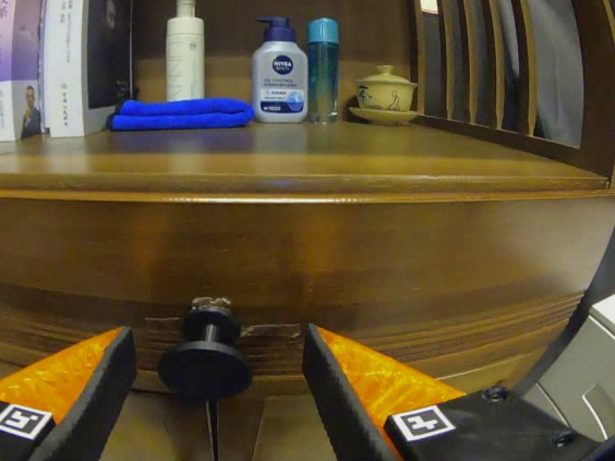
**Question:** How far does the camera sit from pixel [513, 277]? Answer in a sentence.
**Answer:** Relative to the camera, pixel [513, 277] sits at a depth of 17.7 centimeters.

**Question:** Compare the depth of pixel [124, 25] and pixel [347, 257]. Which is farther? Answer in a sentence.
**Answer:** Of pixel [124, 25] and pixel [347, 257], the camera is farther from pixel [124, 25].

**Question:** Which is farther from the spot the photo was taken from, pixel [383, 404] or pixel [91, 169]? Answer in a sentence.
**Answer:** Of pixel [383, 404] and pixel [91, 169], the one sitting further away is pixel [91, 169].

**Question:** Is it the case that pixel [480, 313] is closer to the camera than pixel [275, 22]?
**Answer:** yep

